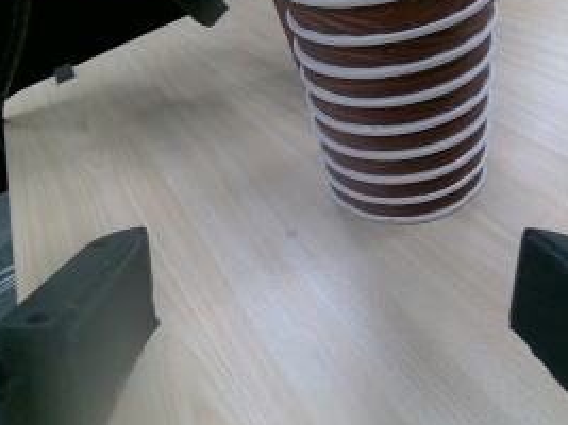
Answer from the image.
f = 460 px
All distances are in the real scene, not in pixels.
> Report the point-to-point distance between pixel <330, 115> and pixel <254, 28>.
about 30.0 cm
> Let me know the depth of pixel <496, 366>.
about 17.2 cm
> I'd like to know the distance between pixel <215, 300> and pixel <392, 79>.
about 13.1 cm
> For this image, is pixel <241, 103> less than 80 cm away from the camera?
yes
